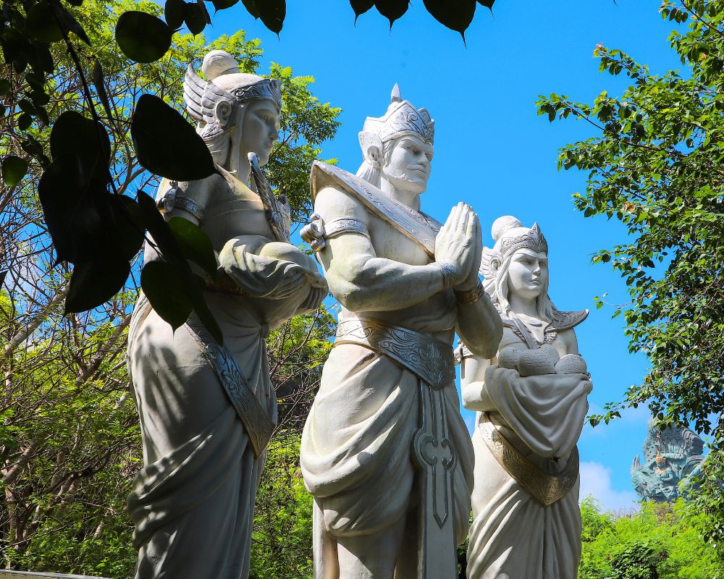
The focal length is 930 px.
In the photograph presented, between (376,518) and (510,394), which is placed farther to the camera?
(510,394)

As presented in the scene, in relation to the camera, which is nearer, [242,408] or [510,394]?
[242,408]

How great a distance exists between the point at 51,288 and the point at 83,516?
231 centimetres

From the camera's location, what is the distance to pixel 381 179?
15.2ft

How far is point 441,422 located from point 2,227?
20.9ft

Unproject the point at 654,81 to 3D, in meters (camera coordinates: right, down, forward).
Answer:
(3.32, -2.36, 10.56)

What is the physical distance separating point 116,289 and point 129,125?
229 mm

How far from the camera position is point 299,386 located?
12.6 m

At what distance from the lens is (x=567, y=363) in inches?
210

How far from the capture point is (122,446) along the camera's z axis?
9.05 metres

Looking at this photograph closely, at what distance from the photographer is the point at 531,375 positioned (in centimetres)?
520

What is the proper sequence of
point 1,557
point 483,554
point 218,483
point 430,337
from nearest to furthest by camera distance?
point 218,483
point 430,337
point 483,554
point 1,557

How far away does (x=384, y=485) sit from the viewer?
380cm

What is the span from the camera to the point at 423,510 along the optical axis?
381cm

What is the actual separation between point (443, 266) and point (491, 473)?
1.67 meters

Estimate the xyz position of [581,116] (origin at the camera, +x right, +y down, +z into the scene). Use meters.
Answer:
(2.47, -1.95, 10.48)

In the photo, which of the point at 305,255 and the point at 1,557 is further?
the point at 1,557

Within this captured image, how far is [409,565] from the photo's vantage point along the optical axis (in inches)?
155

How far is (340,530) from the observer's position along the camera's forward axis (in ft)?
12.4

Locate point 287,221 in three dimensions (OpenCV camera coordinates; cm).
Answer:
(-32, -29, 404)

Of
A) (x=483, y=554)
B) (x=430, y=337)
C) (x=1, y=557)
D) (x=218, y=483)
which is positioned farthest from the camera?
(x=1, y=557)

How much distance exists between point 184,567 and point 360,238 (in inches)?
62.0

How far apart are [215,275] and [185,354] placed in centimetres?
223
